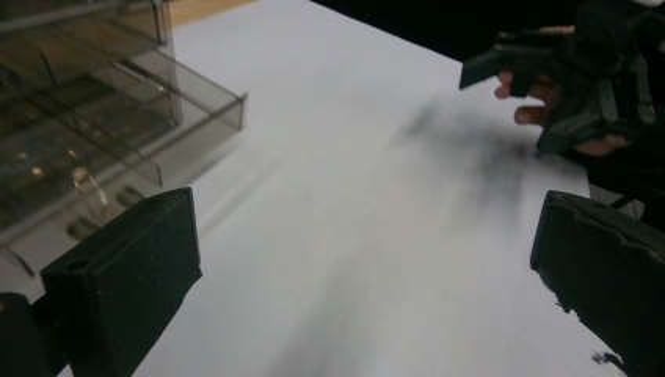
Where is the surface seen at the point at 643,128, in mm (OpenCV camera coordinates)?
(223, -44, 242)

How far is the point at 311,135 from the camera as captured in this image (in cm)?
32.0

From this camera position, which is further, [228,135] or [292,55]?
[292,55]

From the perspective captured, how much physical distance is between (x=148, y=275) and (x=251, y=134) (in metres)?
0.246

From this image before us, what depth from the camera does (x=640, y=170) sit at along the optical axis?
35.9 cm

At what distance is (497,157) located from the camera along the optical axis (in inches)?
14.36

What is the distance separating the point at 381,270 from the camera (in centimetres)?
23.5

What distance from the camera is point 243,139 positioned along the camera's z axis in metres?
0.296

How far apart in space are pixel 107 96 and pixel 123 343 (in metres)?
0.205

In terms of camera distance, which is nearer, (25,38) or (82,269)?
(82,269)

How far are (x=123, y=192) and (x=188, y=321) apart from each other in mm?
77

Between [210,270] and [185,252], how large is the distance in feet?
0.450

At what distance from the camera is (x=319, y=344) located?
19.2cm

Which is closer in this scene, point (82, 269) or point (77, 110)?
point (82, 269)

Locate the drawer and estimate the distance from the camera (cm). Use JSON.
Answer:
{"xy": [102, 150], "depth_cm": 22.4}

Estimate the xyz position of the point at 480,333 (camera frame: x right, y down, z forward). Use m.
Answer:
(0.095, 0.093, 0.218)

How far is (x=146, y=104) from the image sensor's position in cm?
24.4

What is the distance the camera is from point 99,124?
216 mm
